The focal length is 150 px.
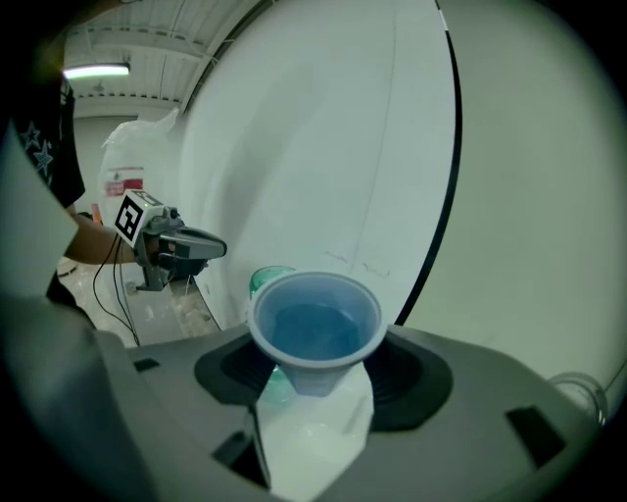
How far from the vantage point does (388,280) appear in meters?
0.203

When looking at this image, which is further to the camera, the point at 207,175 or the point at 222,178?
the point at 207,175

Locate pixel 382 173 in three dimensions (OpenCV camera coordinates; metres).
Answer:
(0.091, -0.108, 0.184)

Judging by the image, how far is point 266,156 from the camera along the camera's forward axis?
0.321 meters

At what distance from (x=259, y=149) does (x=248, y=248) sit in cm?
28.7

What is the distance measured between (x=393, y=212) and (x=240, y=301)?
61.0cm

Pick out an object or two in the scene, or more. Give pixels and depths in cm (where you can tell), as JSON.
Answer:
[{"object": "green glass jar", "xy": [264, 278]}, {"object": "cup", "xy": [315, 329], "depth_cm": 10.7}]

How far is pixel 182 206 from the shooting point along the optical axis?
116.2 cm

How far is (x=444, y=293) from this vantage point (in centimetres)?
23.2

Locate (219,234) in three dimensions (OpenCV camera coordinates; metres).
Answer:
(-0.423, -0.065, 0.572)

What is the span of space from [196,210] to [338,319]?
3.656ft

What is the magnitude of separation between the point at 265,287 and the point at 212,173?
780 mm

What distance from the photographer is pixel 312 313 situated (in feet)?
0.350

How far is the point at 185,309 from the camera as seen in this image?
1045mm

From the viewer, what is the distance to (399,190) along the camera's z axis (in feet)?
0.577

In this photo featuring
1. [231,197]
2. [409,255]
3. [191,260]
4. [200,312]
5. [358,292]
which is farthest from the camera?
[200,312]

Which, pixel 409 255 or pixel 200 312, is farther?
pixel 200 312

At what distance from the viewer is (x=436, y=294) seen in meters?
0.240
